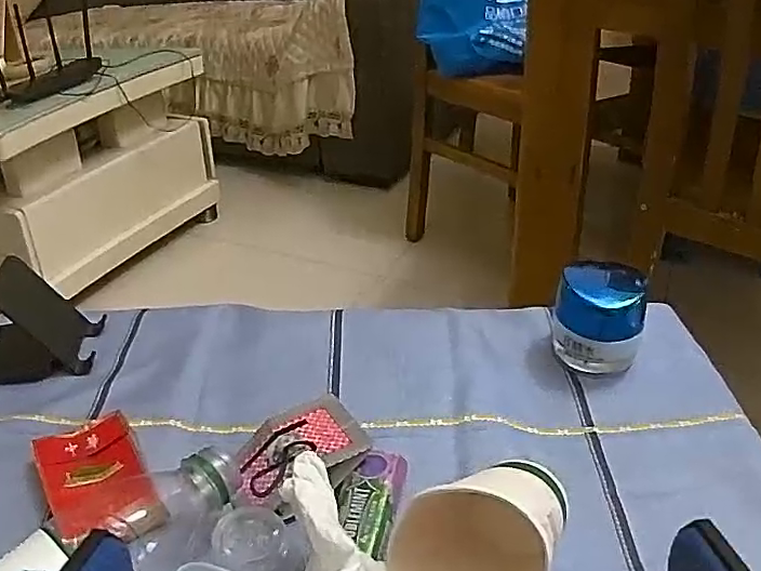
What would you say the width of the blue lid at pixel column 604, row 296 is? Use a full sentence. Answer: The breadth of the blue lid at pixel column 604, row 296 is about 59 millimetres.
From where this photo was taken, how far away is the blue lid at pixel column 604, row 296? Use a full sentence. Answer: From the lens, the blue lid at pixel column 604, row 296 is about 422 millimetres away.
